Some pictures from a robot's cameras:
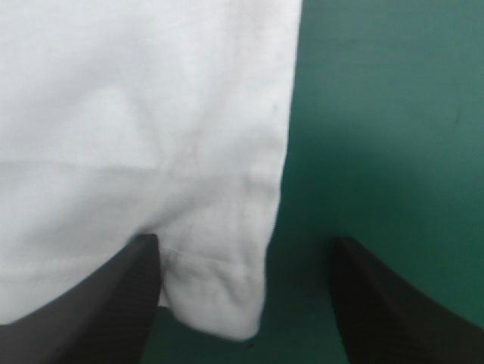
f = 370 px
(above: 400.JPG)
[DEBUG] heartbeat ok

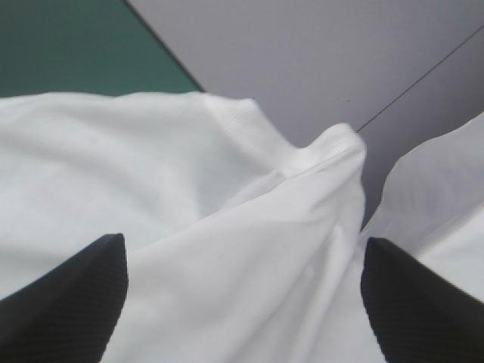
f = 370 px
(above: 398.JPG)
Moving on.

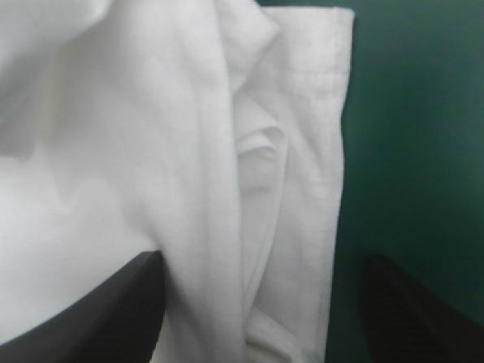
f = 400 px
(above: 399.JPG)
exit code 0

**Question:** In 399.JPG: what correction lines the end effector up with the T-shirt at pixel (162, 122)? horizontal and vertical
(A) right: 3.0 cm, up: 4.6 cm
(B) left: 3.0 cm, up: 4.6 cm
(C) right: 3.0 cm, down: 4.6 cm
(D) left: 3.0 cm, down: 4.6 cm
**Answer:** B

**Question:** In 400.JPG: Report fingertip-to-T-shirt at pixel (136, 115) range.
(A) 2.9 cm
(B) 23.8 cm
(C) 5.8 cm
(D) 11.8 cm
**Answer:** C

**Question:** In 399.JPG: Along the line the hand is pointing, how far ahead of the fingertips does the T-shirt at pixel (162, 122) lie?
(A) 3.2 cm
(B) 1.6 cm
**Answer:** B

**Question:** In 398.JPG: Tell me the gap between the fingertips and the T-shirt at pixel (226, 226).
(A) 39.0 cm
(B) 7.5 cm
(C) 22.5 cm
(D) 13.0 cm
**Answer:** D

